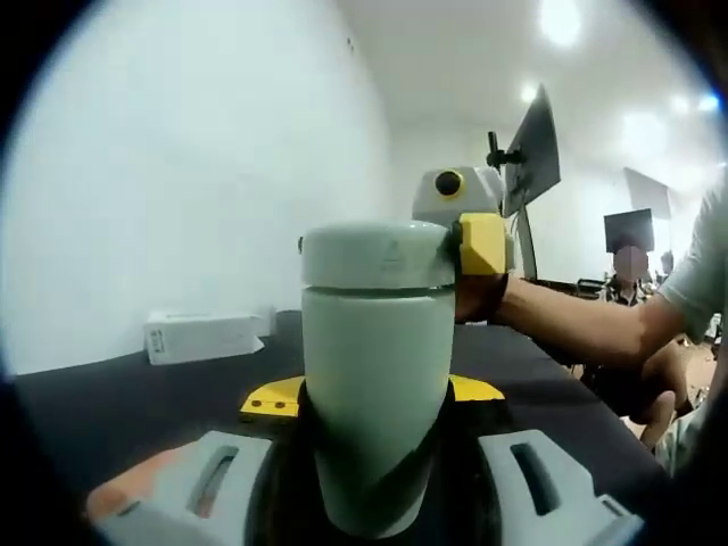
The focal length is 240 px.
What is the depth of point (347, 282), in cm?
7.0
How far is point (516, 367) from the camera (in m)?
0.315
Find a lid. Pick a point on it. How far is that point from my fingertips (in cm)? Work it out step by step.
Where the fingertips would meet: pixel (364, 365), depth ≈ 12.4 cm
Lid: pixel (379, 256), depth ≈ 6.8 cm
Ahead = object depth - fingertip depth = 6.8 - 12.4 = -5.6 cm
Right of the fingertips ≈ 0.5 cm
Down from the fingertips ≈ -5.5 cm
Straight-line distance = sqrt(ahead^2 + right^2 + down^2) = sqrt((-5.6)^2 + 0.5^2 + (-5.5)^2) = 7.9 cm
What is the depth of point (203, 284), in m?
0.414
